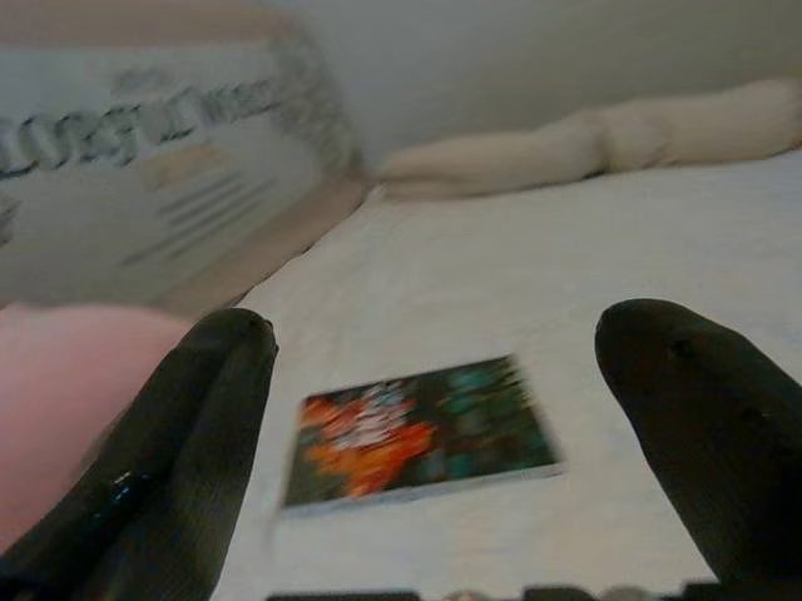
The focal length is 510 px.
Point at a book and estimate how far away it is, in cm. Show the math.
Location: (420, 431)
Endpoints: (293, 451), (535, 409)
Size in the image = √((535 - 293)² + (451 - 409)²) = 246 px
True size ≈ 20.0 cm
Depth = focal length · true size / size in the image = 510 · 20.0 / 246 = 41.5 cm
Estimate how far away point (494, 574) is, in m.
0.294
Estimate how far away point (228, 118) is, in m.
0.907
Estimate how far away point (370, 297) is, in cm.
70.7
